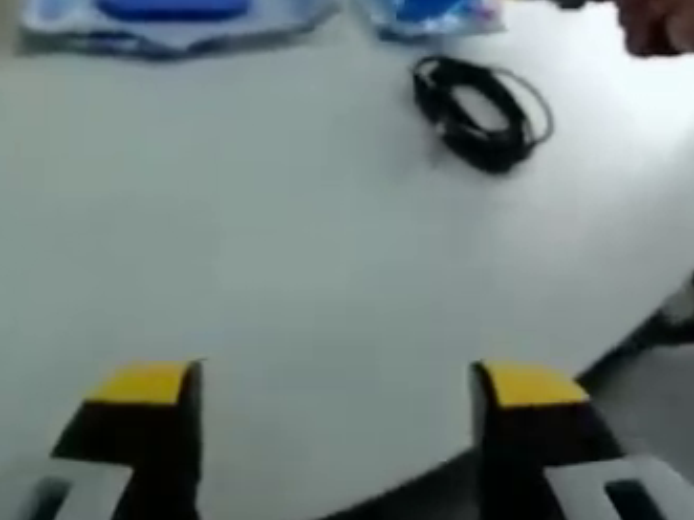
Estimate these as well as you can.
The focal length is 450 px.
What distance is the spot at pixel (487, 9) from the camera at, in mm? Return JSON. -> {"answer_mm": 340}
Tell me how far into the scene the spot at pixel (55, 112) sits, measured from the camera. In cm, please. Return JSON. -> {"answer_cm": 18.3}
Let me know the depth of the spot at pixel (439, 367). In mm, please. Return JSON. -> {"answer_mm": 208}
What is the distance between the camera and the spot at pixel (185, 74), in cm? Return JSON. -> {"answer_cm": 22.5}
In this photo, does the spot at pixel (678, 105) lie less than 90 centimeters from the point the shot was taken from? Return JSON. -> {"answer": true}
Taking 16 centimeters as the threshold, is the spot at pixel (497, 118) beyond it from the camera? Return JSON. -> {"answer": true}
